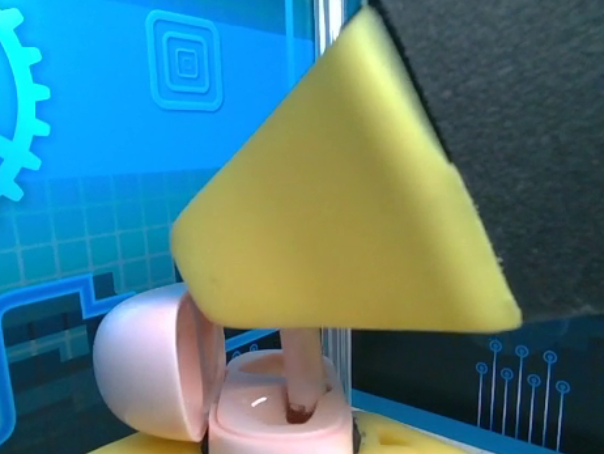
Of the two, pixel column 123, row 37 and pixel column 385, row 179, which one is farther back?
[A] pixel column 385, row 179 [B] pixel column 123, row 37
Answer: [B]
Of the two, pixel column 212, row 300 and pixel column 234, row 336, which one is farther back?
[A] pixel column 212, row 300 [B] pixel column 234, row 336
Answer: [B]
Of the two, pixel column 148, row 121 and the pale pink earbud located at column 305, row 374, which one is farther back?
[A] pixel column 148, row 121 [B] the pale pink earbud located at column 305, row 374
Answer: [A]
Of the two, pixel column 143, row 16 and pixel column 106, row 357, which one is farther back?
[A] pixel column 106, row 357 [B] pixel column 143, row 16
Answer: [B]
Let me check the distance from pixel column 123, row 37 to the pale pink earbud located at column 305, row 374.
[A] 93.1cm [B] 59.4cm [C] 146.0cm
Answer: [B]
